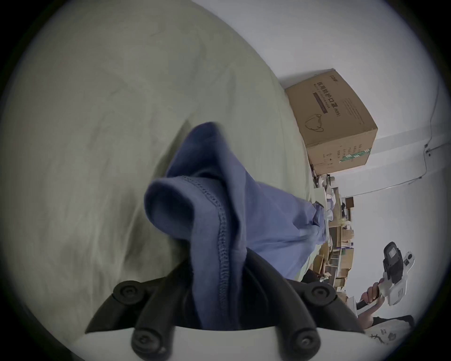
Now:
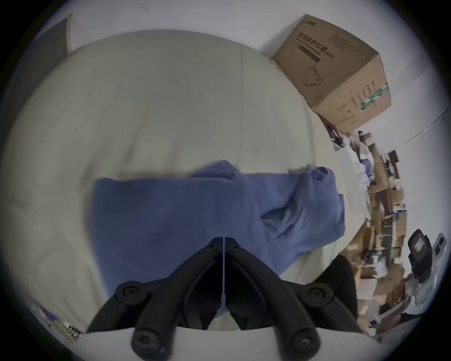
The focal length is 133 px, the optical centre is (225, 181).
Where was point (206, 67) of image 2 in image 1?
[259, 87]
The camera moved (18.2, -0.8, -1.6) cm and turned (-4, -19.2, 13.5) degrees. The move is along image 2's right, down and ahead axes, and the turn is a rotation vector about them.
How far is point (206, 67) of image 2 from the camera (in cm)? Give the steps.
Match in image 1: (259, 87)
Lens distortion: too large to triangulate
Depth ≈ 28.2 cm
